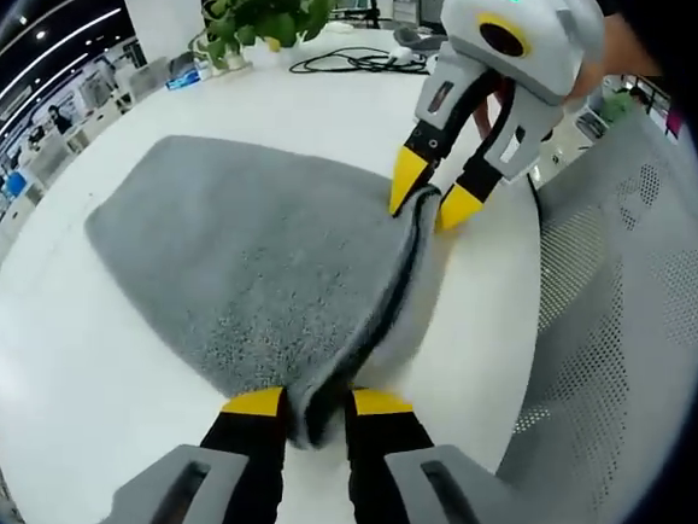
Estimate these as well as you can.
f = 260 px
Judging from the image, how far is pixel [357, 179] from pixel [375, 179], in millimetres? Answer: Approximately 14mm.
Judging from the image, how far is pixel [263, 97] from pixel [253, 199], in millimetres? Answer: Approximately 295mm.
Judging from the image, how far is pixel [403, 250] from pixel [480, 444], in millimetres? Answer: Approximately 126mm.
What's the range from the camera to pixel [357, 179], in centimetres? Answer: Approximately 19.2cm.
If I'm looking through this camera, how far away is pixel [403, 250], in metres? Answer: Approximately 0.155m.
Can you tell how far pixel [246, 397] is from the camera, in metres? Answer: Approximately 0.086m.
